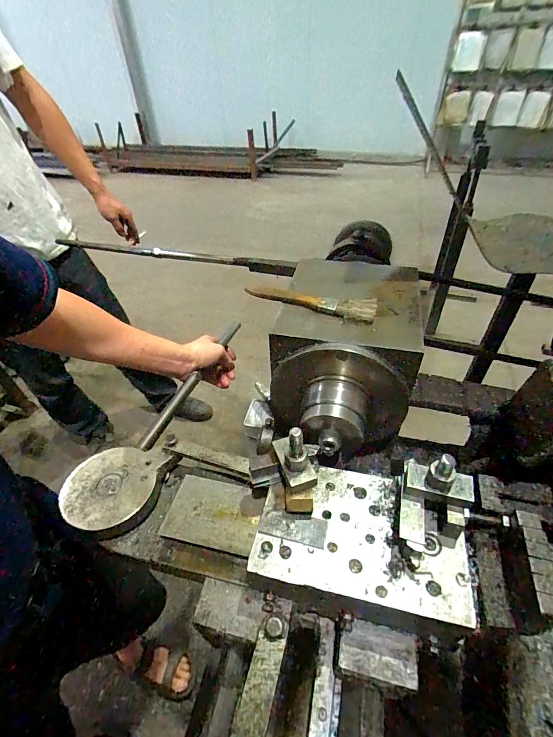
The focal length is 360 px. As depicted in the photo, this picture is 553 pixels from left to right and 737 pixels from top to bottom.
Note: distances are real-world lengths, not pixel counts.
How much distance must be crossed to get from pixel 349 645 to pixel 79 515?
28.3 cm

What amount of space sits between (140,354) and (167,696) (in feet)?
3.129

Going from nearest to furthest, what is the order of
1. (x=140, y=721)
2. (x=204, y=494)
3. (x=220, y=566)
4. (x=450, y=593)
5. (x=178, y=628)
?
(x=450, y=593) < (x=220, y=566) < (x=204, y=494) < (x=140, y=721) < (x=178, y=628)

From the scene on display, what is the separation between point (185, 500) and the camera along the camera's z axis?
1.268 ft

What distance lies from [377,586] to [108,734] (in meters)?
1.006

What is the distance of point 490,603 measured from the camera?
304mm

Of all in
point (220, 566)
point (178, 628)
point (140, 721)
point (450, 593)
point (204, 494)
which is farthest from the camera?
point (178, 628)

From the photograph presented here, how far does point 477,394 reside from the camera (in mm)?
522

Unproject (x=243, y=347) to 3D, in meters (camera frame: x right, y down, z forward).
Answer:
(-0.181, -0.115, 1.971)

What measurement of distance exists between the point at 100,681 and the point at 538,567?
1.120 metres

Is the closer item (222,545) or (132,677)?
(222,545)

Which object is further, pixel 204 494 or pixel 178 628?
pixel 178 628

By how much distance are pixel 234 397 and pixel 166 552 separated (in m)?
1.375

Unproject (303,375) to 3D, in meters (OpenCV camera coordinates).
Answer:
(0.029, 0.007, 0.383)

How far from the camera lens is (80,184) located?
97.8 centimetres

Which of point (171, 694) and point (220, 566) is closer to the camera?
point (220, 566)

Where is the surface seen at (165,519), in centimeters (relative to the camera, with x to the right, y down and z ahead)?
(-11.5, 15.7, 37.2)

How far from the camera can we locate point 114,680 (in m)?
0.923

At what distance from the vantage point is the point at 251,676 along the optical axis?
28.4 cm

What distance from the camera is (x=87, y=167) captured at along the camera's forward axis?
0.938 metres

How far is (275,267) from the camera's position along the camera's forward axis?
2.196ft

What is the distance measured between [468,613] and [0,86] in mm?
1271

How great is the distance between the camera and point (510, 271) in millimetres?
464
